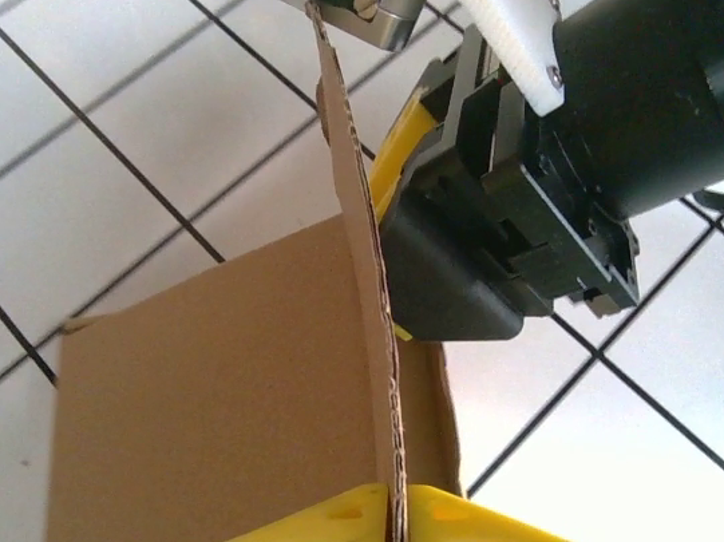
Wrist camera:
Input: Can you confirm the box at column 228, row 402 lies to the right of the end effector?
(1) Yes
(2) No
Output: 2
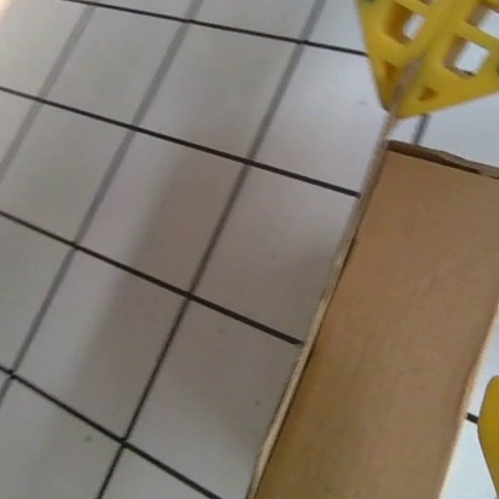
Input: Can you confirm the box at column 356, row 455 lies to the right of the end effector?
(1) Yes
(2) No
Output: 1
